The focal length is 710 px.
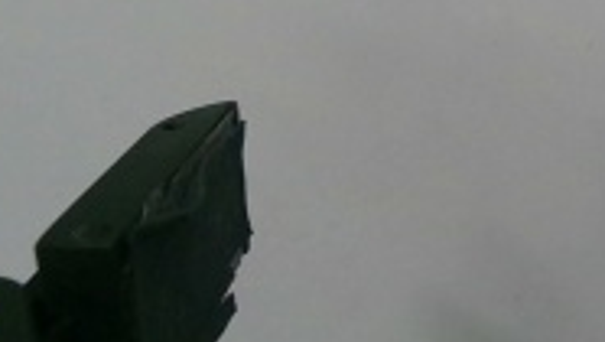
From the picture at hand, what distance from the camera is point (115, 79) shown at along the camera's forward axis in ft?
0.638

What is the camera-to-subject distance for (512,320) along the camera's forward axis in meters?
0.147

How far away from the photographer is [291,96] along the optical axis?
186 millimetres

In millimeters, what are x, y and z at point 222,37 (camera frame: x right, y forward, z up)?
(-21, 199, 37)

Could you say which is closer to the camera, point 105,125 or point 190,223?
point 190,223

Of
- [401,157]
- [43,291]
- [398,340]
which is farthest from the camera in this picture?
[401,157]

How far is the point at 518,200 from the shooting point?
6.37 inches

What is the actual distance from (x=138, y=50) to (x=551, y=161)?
0.113m

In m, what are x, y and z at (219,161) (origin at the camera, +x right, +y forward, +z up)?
(-0.010, 0.092, 0.001)

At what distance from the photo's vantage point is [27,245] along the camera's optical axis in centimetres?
17.1

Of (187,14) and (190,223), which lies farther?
(187,14)

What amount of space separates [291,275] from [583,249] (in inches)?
2.57

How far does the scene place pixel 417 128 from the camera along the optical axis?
0.176 metres

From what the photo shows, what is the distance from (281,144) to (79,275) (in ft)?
0.355

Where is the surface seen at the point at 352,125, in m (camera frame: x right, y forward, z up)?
(0.013, 0.178, 0.012)

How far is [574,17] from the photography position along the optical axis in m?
0.189

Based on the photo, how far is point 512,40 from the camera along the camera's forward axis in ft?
0.614

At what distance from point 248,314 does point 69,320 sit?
0.277 ft

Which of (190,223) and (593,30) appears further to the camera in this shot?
(593,30)

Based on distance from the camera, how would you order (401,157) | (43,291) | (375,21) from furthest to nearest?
1. (375,21)
2. (401,157)
3. (43,291)

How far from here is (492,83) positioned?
0.592 feet

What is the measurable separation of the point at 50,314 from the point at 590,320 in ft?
0.366
